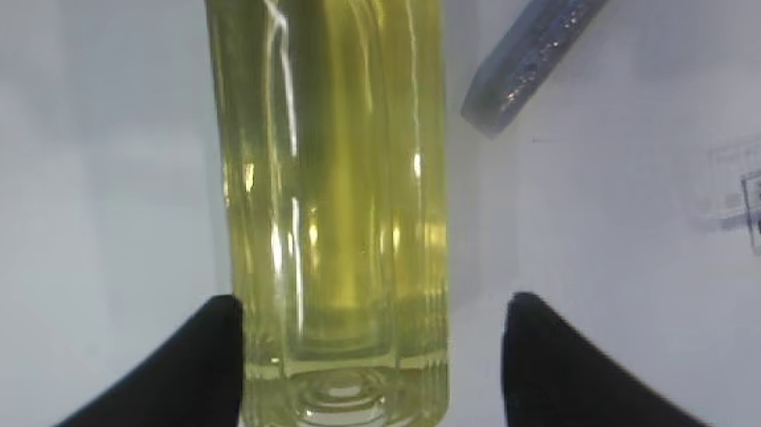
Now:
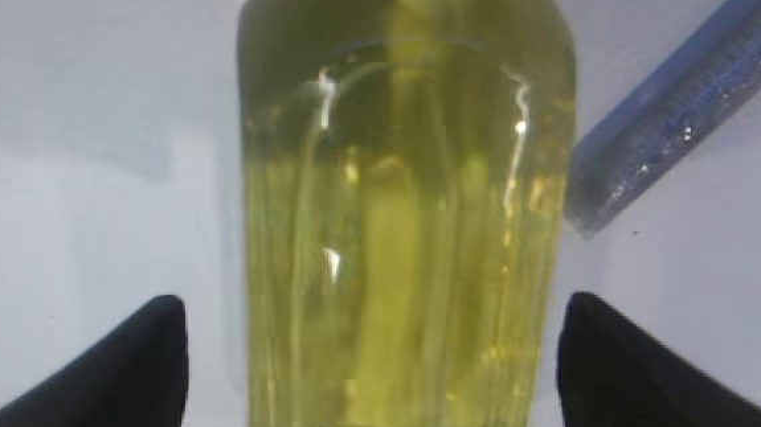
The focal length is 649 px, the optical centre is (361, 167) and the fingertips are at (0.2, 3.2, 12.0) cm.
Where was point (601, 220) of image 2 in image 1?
[500, 122]
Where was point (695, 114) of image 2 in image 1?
[555, 31]
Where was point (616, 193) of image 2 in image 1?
[509, 100]
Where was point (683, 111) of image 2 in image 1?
[547, 31]
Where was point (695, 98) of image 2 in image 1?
[554, 20]
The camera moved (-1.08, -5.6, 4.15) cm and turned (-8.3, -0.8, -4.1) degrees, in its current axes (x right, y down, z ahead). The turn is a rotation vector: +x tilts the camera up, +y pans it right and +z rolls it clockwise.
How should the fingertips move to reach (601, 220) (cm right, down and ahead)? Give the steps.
Same point in image 1: (500, 122)
Lens distortion: small
With the camera's turn undone = (500, 122) rotated by (8.3, 0.8, 4.1) degrees = (519, 36)
Parallax in y = 36 − 220 = -184 px
Pixels from centre = 36 − 167 = -131 px
Depth = (focal length × move down − pixels from centre × move ahead) / parallax = (649 × (-5.6) − (-131) × 4.15) / (-184) = (-3634.4 − (-543.65)) / (-184) = -3090.75 / (-184) = 16.8 cm
Right of the camera = (x − centre x) × depth / focal length = (601 − 361) × 16.8 / 649 = 6.2 cm
Down from the camera = (y − centre y) × depth / focal length = (220 − 167) × 16.8 / 649 = 1.4 cm
Offset = (right, down, depth) − fingertips = (6.2, 1.4, 16.8) − (0.2, 3.2, 12.0) = (6.0, -1.8, 4.8) cm
Between the fingers? no
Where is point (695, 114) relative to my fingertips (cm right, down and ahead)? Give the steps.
Same point in image 1: (555, 31)
Lens distortion: small
With the camera's turn undone = (555, 31) rotated by (8.3, 0.8, 4.1) degrees = (586, -56)
Parallax in y = -56 − 114 = -170 px
Pixels from centre = -56 − 167 = -223 px
Depth = (focal length × move down − pixels from centre × move ahead) / parallax = (649 × (-5.6) − (-223) × 4.15) / (-170) = (-3634.4 − (-925.45)) / (-170) = -2708.95 / (-170) = 15.9 cm
Right of the camera = (x − centre x) × depth / focal length = (695 − 361) × 15.9 / 649 = 8.2 cm
Down from the camera = (y − centre y) × depth / focal length = (114 − 167) × 15.9 / 649 = -1.3 cm
Offset = (right, down, depth) − fingertips = (8.2, -1.3, 15.9) − (0.2, 3.2, 12.0) = (8.0, -4.5, 3.9) cm
Between the fingers? no
